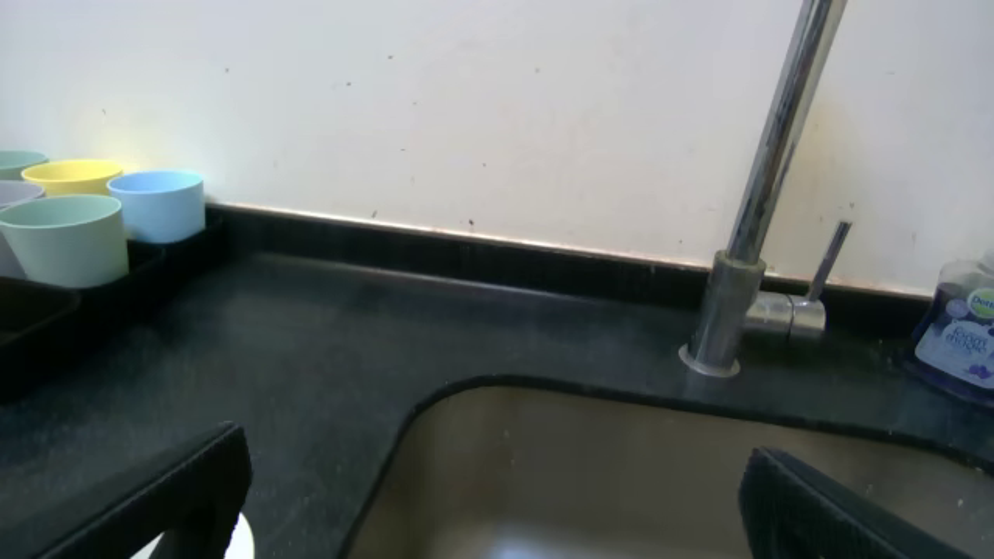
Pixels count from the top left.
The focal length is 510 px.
Prompt: Suppose you stand behind the camera facing the same way. Which shoulder, right or left, is the faucet at column 740, row 309 farther from?
Response: left

Prompt: To push the faucet at column 740, row 309 aside, should the gripper travel along the left or right part of the frame?
Response: right

